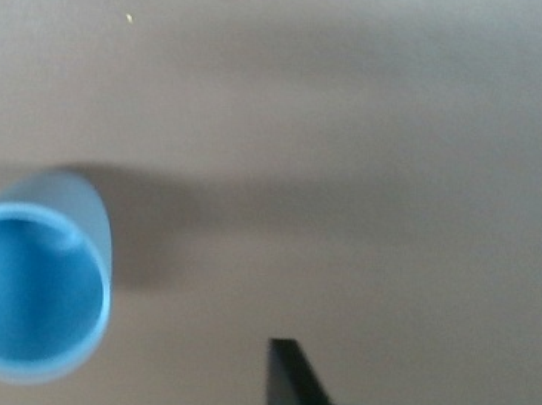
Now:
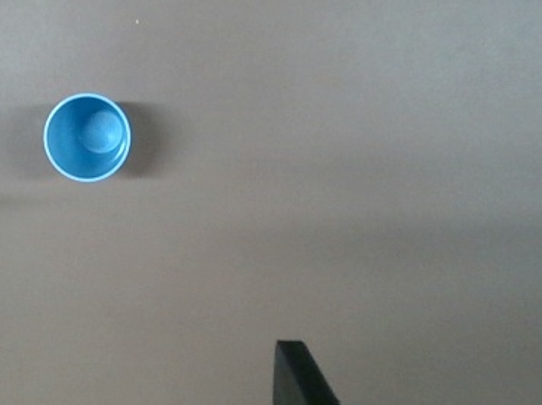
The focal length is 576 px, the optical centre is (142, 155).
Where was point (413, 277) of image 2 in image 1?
out of view
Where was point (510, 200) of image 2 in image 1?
out of view
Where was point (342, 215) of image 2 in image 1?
[465, 361]
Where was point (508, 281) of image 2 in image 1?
out of view
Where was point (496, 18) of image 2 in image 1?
out of view
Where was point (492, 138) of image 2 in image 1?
out of view
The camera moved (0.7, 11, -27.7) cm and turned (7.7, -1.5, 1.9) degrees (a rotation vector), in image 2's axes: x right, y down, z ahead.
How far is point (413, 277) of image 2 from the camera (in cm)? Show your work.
Match in image 1: out of view, so can't triangulate
Estimated depth ≈ 62.3 cm
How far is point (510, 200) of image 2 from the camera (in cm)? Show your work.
Match in image 1: out of view, so can't triangulate
Estimated depth ≈ 61.1 cm
